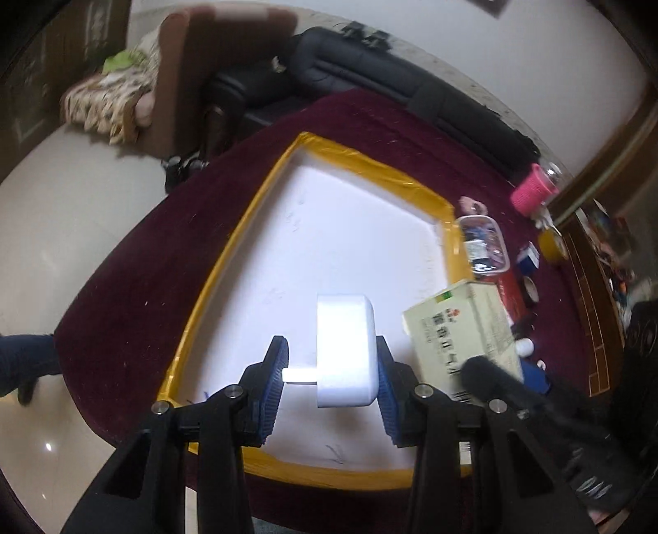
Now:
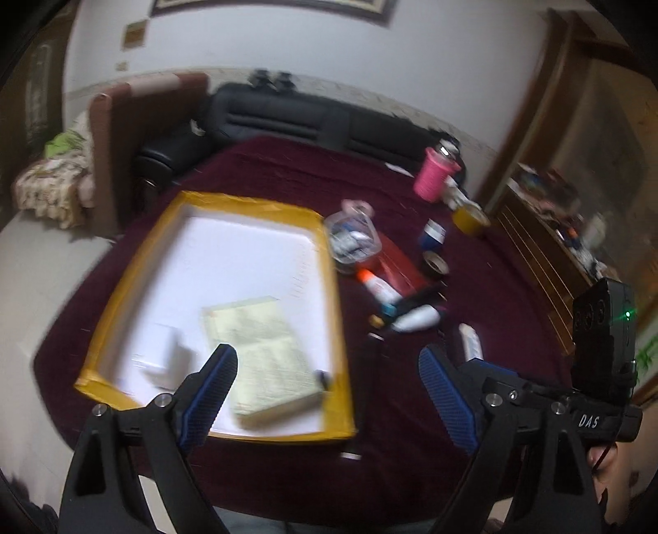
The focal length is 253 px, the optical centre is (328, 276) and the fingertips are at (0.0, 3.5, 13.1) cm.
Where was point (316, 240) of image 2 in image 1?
[441, 234]
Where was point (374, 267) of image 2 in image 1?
[493, 282]
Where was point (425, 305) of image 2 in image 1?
[526, 338]
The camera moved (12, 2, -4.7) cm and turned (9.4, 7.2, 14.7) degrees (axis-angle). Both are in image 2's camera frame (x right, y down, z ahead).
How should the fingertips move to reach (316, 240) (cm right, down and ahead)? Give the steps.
In image 1: (441, 234)
Lens distortion: too large to triangulate
Depth ≈ 36.7 cm
Right of the camera = (x − centre x) × depth / focal length = (316 − 328) × 36.7 / 253 = -1.7 cm
Down from the camera = (y − centre y) × depth / focal length = (240 − 276) × 36.7 / 253 = -5.2 cm
Offset = (right, down, depth) − fingertips = (-1.7, -5.2, 36.7) − (0.0, 3.5, 13.1) = (-1.7, -8.7, 23.6) cm
Between the fingers? no
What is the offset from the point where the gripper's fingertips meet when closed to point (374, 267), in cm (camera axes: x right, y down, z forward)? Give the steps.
In image 1: (493, 282)
Lens distortion: too large to triangulate
Depth ≈ 36.3 cm
Right of the camera = (x − centre x) × depth / focal length = (374 − 328) × 36.3 / 253 = 6.6 cm
Down from the camera = (y − centre y) × depth / focal length = (267 − 276) × 36.3 / 253 = -1.3 cm
Offset = (right, down, depth) − fingertips = (6.6, -1.3, 36.3) − (0.0, 3.5, 13.1) = (6.6, -4.8, 23.2) cm
Between the fingers? no
